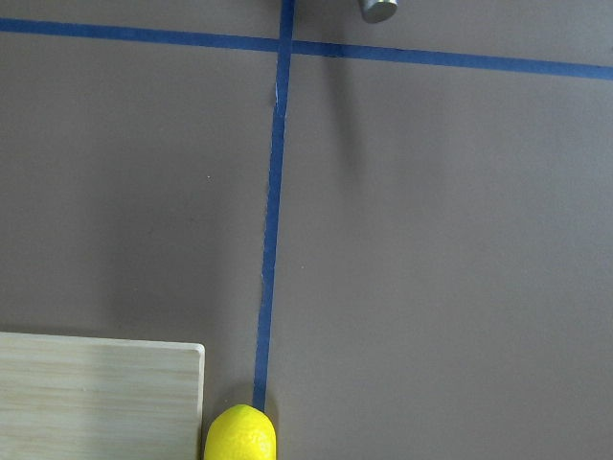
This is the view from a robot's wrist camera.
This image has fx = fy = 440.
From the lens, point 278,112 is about 34.8 cm away.
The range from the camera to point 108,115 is 34.5 cm.
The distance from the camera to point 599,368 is 36.0 cm.
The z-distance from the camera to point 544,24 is 35.1 cm.
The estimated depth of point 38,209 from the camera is 34.5 cm.
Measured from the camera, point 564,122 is 35.4 cm away.
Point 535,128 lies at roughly 35.3 cm from the camera.
